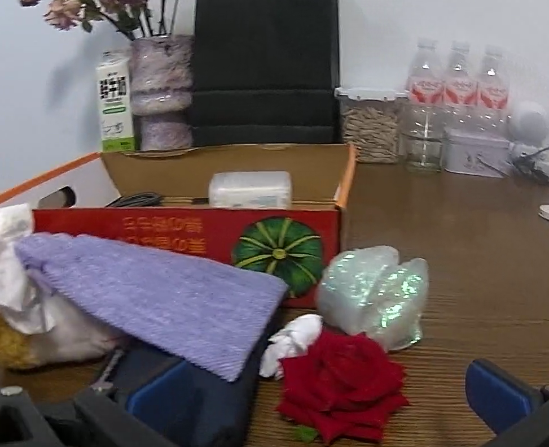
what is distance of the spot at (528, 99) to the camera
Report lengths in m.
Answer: Roughly 0.673 metres.
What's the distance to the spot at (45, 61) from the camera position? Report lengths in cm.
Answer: Approximately 91.1 centimetres.
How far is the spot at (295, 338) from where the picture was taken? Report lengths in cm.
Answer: Estimated at 20.8 centimetres.
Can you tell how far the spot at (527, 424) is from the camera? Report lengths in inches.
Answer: The depth is 2.5 inches.
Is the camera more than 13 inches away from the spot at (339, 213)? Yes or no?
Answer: no
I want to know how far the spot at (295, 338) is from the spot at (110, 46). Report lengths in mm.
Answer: About 892 millimetres, straight-line.
